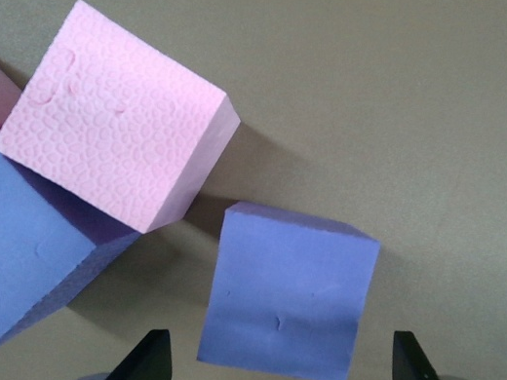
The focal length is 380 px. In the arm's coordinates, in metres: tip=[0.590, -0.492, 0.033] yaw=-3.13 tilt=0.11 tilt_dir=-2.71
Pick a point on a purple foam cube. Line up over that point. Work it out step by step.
Purple foam cube: pixel (288, 302)
Going straight down, the gripper lands at: (281, 352)
Offset right in the picture ≈ 0.002 m
Offset up in the picture ≈ 0.031 m
Picture right, in the arm's axes = (cos(yaw), sin(yaw)) = (cos(-3.13), sin(-3.13)) = (-1.000, -0.012)
Picture up, in the arm's axes = (-sin(yaw), cos(yaw)) = (0.012, -1.000)
Move = offset right · picture right + offset up · picture up = 0.002 · (-1.000, -0.012) + 0.031 · (0.012, -1.000) = (-0.002, -0.031) m
Target = tip + move = (0.590, -0.492) + (-0.002, -0.031) = (0.588, -0.523) m
Length of the move = √((-0.002)² + (-0.031)²) = 0.031 m
Lined up already (within 0.02 m)? 0.031 ≥ 0.02, so no
